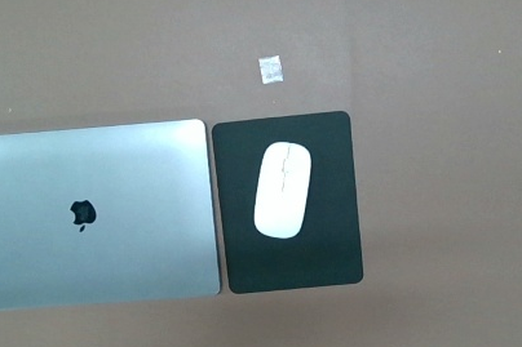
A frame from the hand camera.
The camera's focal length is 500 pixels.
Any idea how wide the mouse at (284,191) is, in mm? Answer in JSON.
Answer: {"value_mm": 60}
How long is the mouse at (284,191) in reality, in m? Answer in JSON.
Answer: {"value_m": 0.113}
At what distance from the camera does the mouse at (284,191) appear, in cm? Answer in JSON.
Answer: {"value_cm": 58.7}
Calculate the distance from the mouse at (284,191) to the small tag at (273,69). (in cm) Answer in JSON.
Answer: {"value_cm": 14.2}
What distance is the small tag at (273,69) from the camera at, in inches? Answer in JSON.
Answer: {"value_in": 22.7}
